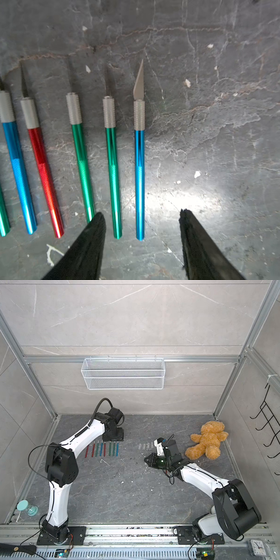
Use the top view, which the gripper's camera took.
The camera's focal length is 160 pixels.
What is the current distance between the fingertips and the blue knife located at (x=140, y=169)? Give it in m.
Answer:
0.037
